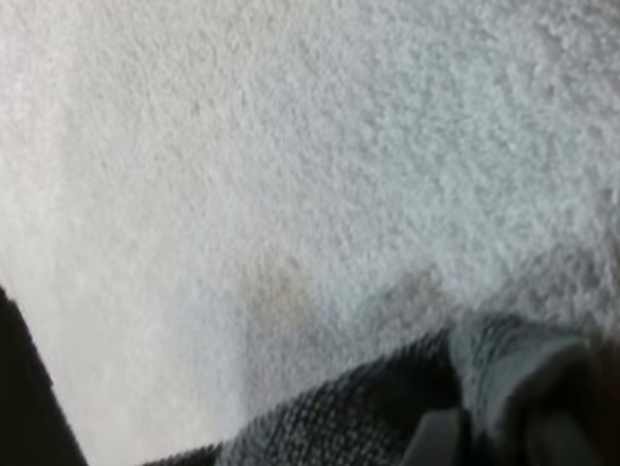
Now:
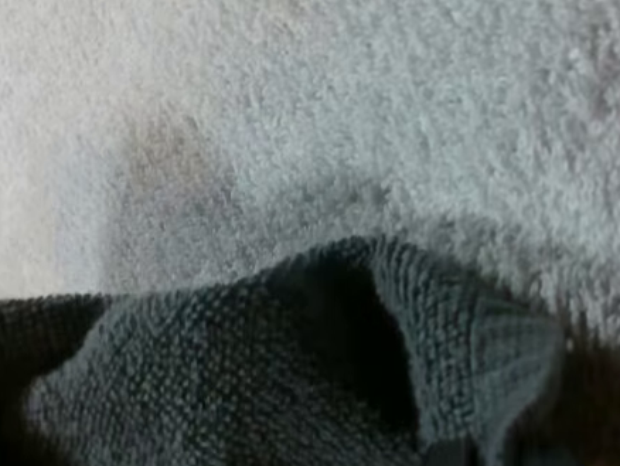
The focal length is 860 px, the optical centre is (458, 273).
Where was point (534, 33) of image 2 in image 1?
[589, 157]
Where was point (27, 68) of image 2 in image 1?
[146, 224]
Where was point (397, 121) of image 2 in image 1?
[475, 248]
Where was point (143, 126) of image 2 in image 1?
[252, 269]
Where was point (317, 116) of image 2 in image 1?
[402, 249]
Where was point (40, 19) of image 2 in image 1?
[150, 180]
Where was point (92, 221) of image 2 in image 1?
[223, 357]
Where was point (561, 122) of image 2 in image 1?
out of view
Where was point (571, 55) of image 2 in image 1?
out of view
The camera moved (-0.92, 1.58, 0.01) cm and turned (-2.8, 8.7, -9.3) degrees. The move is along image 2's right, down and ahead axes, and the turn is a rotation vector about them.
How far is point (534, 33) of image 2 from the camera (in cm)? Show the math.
Match in image 1: (589, 157)
Lens distortion: small
Corrected for the turn = (589, 157) rotated by (2.8, -8.7, 9.3) degrees = (479, 128)
Disparity in y = 128 - 33 = 95 px
Pixels from centre = 128 - 273 = -145 px
Depth = (focal length * move down - pixels from centre * move ahead) / disparity = (860 * 1.58 - (-145) * 0.01) / 95 = (1358.8 - (-1.45)) / 95 = 1360.25 / 95 = 14.3 cm
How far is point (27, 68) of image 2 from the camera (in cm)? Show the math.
Match in image 1: (146, 224)
Lens distortion: small
Corrected for the turn = (146, 224) rotated by (2.8, -8.7, 9.3) degrees = (4, 112)
Disparity in y = 112 - 68 = 44 px
Pixels from centre = 112 - 273 = -161 px
Depth = (focal length * move down - pixels from centre * move ahead) / disparity = (860 * 1.58 - (-161) * 0.01) / 44 = (1358.8 - (-1.61)) / 44 = 1360.41 / 44 = 30.9 cm
